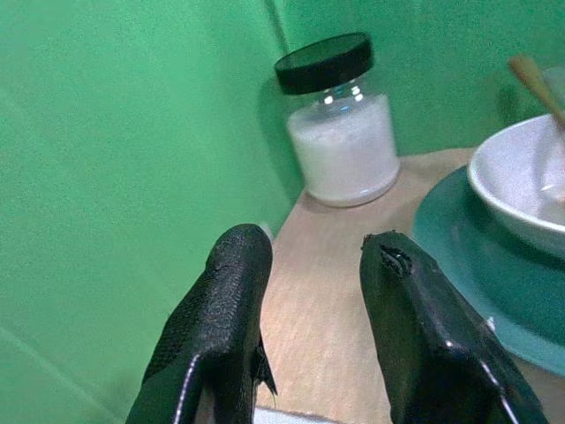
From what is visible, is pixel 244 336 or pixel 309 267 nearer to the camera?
pixel 244 336

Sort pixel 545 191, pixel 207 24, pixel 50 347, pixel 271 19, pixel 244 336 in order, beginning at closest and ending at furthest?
pixel 244 336
pixel 50 347
pixel 545 191
pixel 207 24
pixel 271 19

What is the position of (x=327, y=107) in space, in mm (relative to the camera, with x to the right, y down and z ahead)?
(40, -102, 339)

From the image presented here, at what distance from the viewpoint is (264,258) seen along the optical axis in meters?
0.086

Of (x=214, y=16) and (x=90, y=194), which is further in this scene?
(x=214, y=16)

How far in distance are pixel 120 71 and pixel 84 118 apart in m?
0.046

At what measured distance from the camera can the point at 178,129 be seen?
286 millimetres

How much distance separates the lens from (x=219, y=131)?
326 millimetres

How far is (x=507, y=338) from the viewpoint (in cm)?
20.1

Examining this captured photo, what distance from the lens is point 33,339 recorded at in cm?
19.7

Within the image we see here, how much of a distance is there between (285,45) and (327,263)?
252 millimetres

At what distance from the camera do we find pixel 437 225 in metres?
0.288

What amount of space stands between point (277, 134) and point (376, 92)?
0.113 metres

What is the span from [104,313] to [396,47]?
36.0 centimetres

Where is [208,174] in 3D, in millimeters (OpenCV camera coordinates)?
(-66, -35, 313)

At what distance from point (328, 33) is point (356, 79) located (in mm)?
94

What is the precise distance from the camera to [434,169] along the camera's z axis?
15.71 inches

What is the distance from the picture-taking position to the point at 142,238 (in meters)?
0.255

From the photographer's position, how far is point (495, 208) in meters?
0.229

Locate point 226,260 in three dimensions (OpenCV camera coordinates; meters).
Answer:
(-0.013, 0.010, 0.078)

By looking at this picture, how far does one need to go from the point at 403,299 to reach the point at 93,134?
0.224 metres

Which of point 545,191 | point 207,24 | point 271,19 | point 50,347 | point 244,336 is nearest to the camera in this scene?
point 244,336
